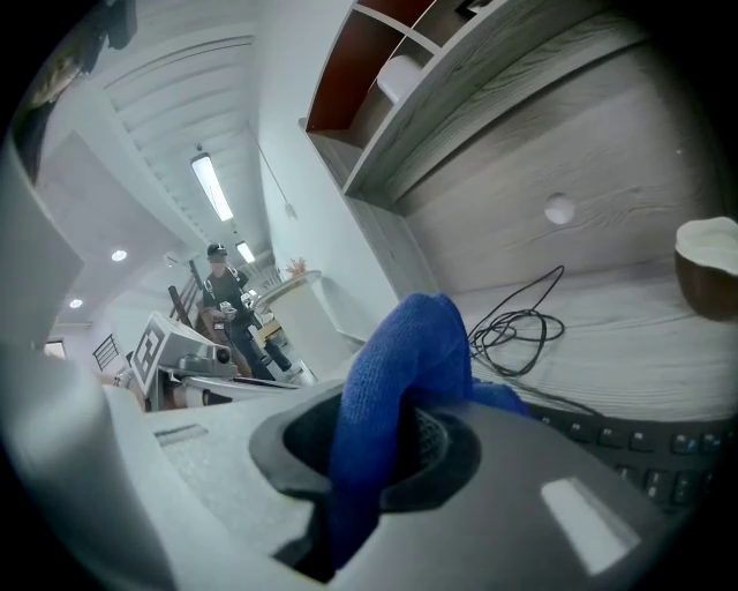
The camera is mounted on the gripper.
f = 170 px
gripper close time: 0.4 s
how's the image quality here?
Fisheye distortion, dark corners, a bit soft.
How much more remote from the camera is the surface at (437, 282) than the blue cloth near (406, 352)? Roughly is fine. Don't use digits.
Three hundred sixty-one millimetres.
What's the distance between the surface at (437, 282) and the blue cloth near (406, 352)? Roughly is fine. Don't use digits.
Four hundred millimetres.
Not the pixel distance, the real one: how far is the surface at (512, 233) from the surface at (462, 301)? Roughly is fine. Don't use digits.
One hundred seventy-one millimetres.
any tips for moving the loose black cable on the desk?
Lift it gently and keep the loops from snagging on anything nearby.
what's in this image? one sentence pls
A fisheye view of a tilted indoor room, with a blue fabric item in front of a dark gripper, a wooden desk with a cable and keyboard, and a person in a cap in the background.
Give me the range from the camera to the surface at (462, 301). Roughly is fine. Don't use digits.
Three hundred fifty-five millimetres.
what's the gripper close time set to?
The gripper close time is 0.4 s.
